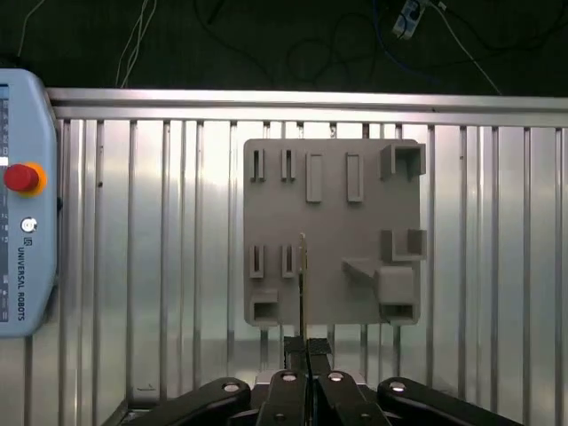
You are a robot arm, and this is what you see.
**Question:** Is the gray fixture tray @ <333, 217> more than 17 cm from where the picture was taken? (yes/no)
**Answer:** Yes

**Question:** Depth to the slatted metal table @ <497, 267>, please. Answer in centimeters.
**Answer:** It's roughly 42.3 cm from the lens.

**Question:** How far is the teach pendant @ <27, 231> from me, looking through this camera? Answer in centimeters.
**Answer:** It's roughly 37.9 cm from the lens.

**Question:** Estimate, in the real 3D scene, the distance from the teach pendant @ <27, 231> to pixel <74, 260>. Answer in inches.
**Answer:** About 2.3 in apart.

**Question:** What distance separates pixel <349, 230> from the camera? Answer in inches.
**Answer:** 16.2 in from the camera.

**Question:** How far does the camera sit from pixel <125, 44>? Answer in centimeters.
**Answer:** About 125.8 cm from the camera.

